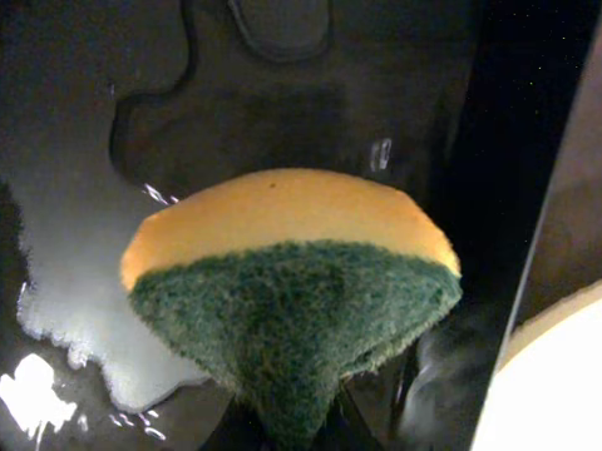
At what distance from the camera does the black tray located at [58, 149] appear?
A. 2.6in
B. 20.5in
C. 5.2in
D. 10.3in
C. 5.2in
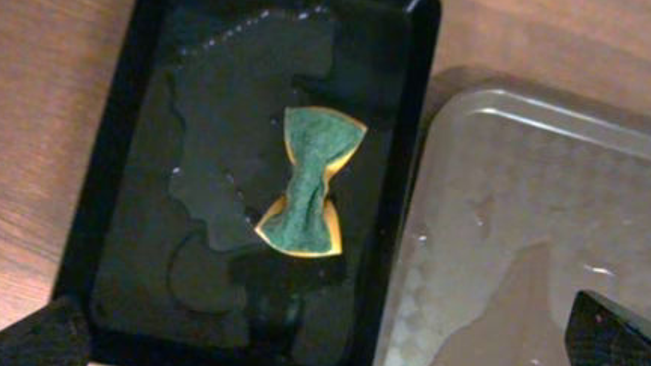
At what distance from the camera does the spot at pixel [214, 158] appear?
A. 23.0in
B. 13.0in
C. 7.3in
B. 13.0in
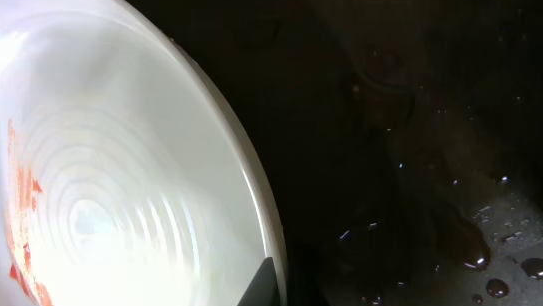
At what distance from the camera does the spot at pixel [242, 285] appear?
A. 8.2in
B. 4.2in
B. 4.2in
